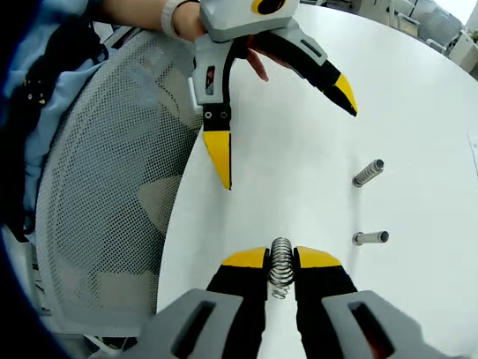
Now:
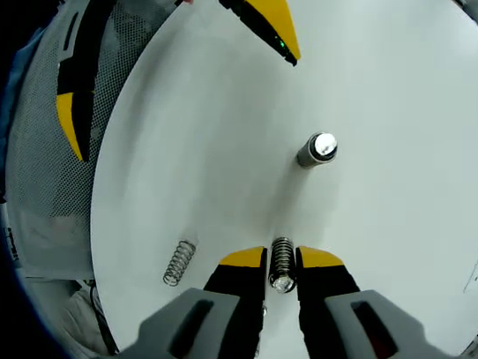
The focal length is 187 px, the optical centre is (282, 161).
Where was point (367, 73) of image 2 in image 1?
[374, 123]
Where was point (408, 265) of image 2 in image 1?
[433, 233]
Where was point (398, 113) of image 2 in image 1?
[396, 143]
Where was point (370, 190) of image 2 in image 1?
[395, 190]
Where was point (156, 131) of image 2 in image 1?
[249, 178]
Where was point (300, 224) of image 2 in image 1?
[365, 219]
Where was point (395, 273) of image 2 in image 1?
[427, 240]
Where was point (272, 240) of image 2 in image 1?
[352, 234]
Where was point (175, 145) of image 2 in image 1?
[270, 186]
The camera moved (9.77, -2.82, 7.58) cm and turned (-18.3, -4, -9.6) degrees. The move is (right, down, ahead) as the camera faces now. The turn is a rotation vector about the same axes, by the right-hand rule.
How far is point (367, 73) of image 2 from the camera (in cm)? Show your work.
Match in image 1: (374, 123)
Lens distortion: too large to triangulate
Estimated depth ≈ 15.7 cm
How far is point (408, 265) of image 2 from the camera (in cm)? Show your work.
Match in image 1: (433, 233)
Lens distortion: too large to triangulate
Estimated depth ≈ 14.1 cm
